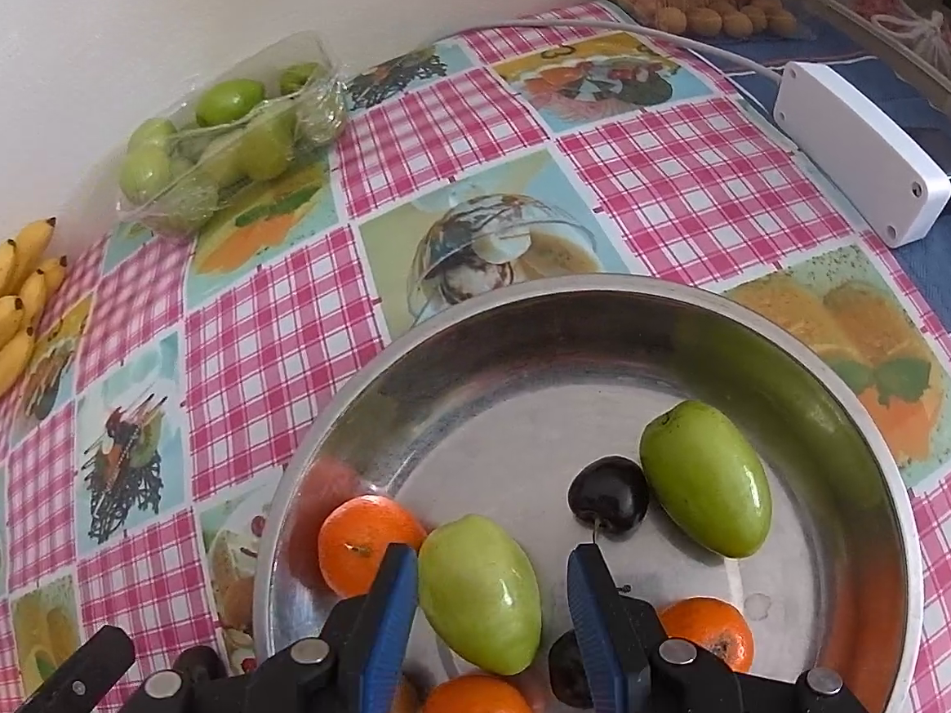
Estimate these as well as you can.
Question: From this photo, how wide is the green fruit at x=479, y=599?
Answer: 3.7 cm

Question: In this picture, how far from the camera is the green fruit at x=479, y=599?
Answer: 14.5 cm

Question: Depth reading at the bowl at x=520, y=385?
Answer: 19.9 cm

